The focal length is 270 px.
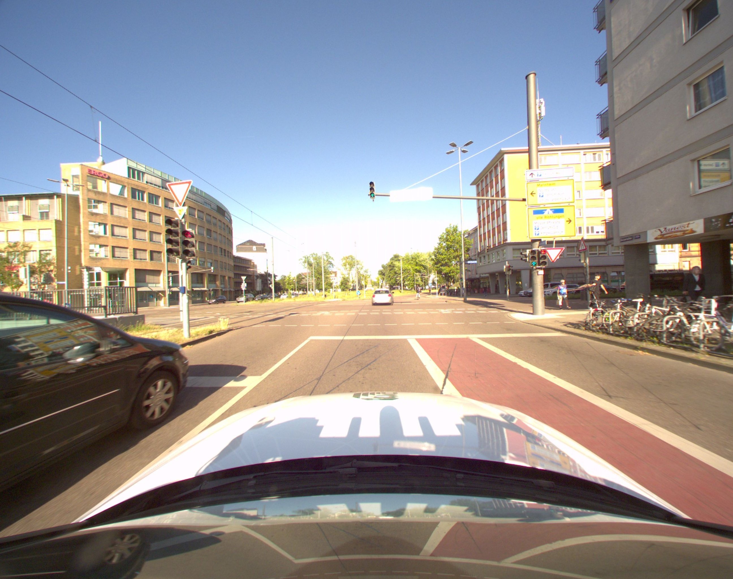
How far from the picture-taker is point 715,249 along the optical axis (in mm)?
12641

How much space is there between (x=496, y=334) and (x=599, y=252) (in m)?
46.5

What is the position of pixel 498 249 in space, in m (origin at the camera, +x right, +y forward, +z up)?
(21.40, 46.33, 6.34)

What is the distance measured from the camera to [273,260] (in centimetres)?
4772

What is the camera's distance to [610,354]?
6.01m

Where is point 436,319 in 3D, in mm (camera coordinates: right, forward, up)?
(2982, 12653, -1434)

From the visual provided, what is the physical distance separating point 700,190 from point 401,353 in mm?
12774

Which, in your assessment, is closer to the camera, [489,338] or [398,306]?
[489,338]

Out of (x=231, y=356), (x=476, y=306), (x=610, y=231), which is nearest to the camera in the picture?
(x=231, y=356)

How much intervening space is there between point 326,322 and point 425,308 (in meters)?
8.44

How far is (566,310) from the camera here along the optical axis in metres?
14.1

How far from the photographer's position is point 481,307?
1868 centimetres

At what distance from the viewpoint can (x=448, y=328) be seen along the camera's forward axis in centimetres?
989

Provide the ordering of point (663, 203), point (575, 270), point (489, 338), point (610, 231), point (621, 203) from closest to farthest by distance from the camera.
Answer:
point (489, 338)
point (663, 203)
point (621, 203)
point (610, 231)
point (575, 270)

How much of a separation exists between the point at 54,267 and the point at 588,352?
232ft

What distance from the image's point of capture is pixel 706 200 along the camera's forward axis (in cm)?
966

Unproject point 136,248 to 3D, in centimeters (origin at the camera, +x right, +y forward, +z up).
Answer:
(-4118, 4793, 679)

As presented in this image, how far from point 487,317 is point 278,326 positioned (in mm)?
9430

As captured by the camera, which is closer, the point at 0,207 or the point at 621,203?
the point at 621,203

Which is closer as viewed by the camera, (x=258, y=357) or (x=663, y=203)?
(x=258, y=357)

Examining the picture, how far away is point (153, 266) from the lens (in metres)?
50.5

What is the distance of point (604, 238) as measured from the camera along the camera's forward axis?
47.7ft

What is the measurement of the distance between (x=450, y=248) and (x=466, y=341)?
52.1m
